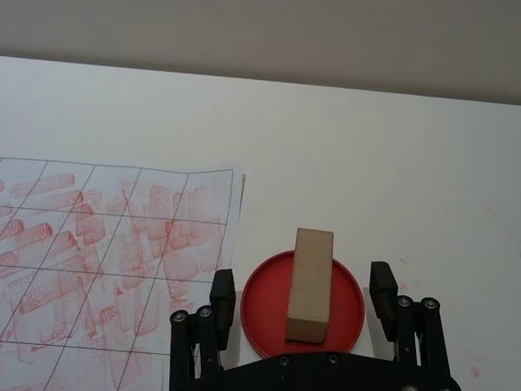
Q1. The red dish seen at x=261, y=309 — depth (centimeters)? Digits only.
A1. 19.1

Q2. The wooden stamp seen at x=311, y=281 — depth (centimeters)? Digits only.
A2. 17.0

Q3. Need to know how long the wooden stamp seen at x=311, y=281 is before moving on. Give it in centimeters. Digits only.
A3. 5.4

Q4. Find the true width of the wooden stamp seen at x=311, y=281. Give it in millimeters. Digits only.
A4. 18

